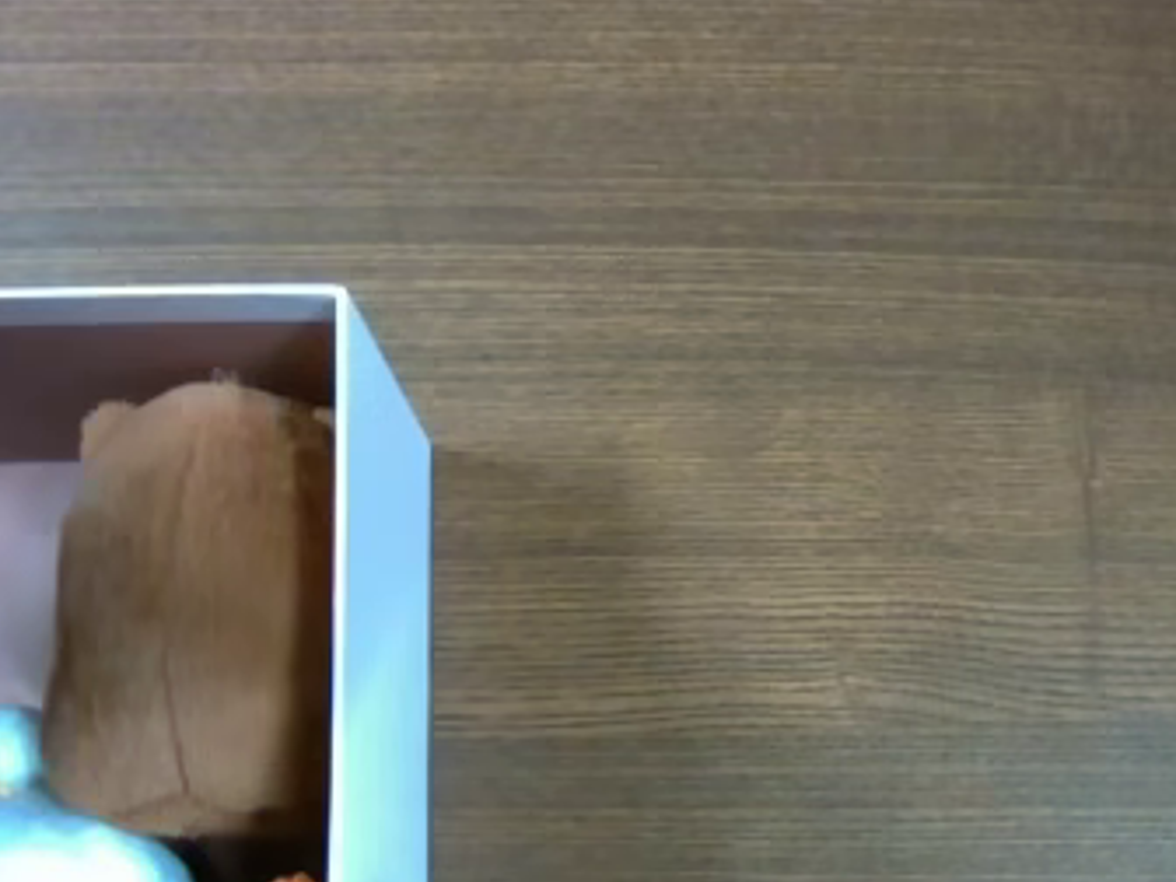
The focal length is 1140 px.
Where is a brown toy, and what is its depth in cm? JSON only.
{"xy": [190, 694], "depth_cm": 23.8}
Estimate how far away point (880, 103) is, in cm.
37.1
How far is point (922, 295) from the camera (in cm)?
35.5
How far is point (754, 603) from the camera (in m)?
0.326
